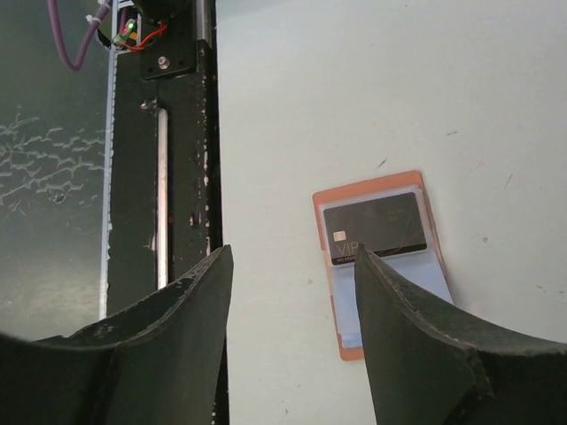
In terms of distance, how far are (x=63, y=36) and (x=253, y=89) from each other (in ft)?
0.945

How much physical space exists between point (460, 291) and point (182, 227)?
10.96 inches

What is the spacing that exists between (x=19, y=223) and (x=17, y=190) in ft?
0.141

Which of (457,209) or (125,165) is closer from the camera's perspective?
(457,209)

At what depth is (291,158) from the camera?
0.395 metres

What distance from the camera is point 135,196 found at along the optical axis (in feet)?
1.401

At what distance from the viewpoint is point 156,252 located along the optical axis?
406mm

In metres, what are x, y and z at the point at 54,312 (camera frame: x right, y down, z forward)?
(-0.250, 0.109, 0.422)

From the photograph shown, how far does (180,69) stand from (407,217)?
0.993 ft

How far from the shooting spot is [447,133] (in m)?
0.358

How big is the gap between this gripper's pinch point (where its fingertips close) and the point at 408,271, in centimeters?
21.7

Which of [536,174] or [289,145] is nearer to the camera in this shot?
[536,174]

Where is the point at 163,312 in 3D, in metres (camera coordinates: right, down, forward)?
(-0.026, 0.022, 0.085)

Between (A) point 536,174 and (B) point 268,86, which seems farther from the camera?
(B) point 268,86

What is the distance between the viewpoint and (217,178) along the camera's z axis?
0.416 meters

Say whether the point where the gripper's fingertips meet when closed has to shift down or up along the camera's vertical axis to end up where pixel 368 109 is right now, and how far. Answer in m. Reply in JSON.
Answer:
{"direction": "up", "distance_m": 0.121}

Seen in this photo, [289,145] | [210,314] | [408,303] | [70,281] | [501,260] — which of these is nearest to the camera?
[408,303]

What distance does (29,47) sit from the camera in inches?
20.55

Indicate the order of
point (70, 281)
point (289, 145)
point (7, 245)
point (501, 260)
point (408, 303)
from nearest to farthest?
point (408, 303) < point (501, 260) < point (289, 145) < point (70, 281) < point (7, 245)

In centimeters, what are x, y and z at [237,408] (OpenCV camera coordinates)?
(-4.2, 18.2, 35.5)

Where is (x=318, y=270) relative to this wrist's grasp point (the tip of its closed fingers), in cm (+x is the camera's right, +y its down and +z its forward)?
(3.0, 3.8, 21.4)

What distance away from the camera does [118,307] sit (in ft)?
1.320

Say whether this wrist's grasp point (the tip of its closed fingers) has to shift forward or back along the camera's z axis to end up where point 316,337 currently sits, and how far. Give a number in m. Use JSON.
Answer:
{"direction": "forward", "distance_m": 0.201}

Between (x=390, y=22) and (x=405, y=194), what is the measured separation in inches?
7.51

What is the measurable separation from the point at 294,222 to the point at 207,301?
0.274 m

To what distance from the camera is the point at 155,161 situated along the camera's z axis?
1.415 feet

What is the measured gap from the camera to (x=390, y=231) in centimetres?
34.3
